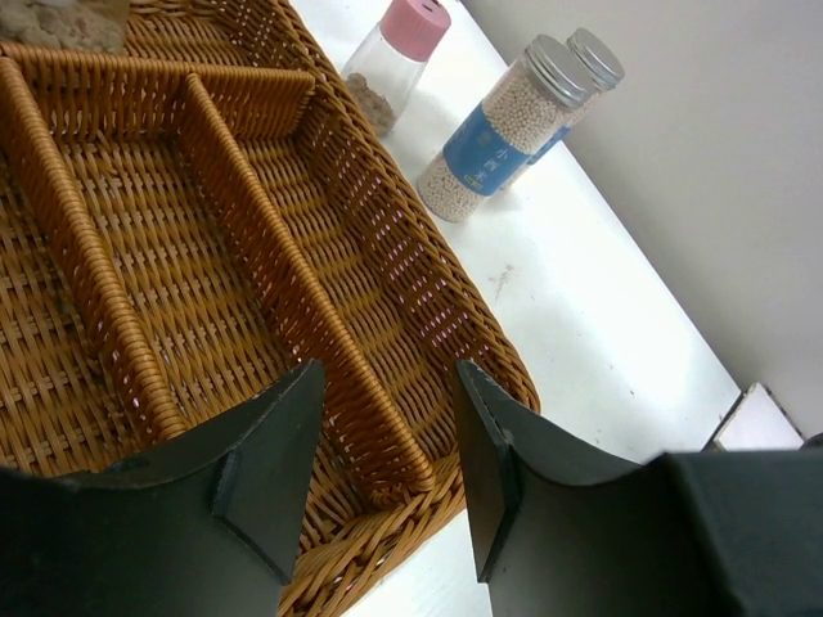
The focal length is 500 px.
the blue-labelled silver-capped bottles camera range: 375 mm
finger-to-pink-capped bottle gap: 321 mm
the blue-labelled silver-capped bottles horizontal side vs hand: right
